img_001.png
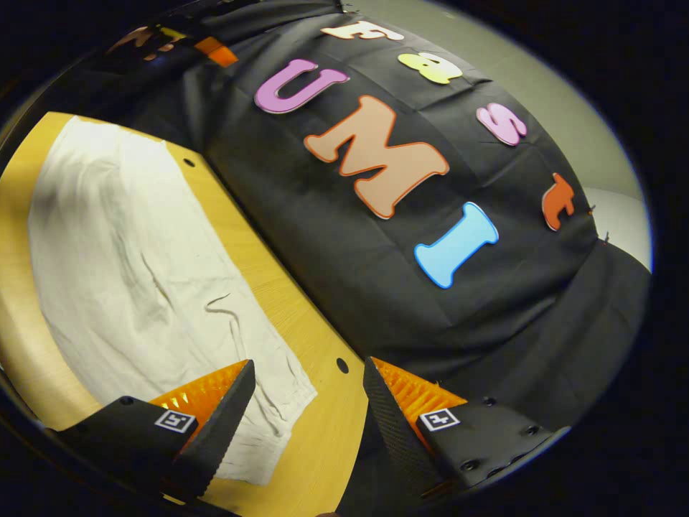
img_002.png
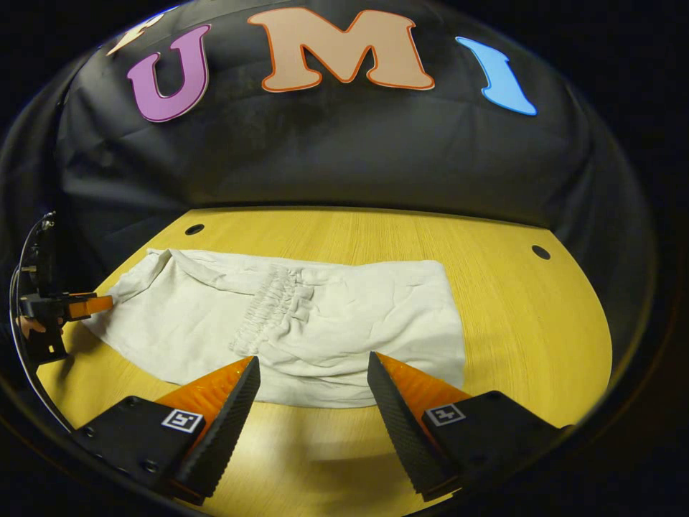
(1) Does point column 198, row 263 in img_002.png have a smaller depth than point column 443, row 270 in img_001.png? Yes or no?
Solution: yes
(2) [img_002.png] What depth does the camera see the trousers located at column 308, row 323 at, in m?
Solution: 0.253
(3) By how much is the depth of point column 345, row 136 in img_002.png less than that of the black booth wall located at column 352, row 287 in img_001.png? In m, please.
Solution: 0.281
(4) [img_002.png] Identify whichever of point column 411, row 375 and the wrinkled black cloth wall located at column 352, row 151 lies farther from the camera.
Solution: wrinkled black cloth wall located at column 352, row 151
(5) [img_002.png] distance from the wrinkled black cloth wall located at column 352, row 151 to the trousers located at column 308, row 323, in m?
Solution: 0.390
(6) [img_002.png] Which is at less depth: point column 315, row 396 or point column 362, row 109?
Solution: point column 315, row 396
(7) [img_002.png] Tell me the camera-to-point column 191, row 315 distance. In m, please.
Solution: 0.281
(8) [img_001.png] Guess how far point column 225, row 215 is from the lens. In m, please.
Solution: 0.658
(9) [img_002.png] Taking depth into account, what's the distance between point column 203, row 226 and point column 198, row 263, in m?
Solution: 0.270
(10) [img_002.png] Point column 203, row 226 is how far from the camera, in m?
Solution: 0.564
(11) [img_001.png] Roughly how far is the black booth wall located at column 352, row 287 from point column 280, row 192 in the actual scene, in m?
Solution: 0.434
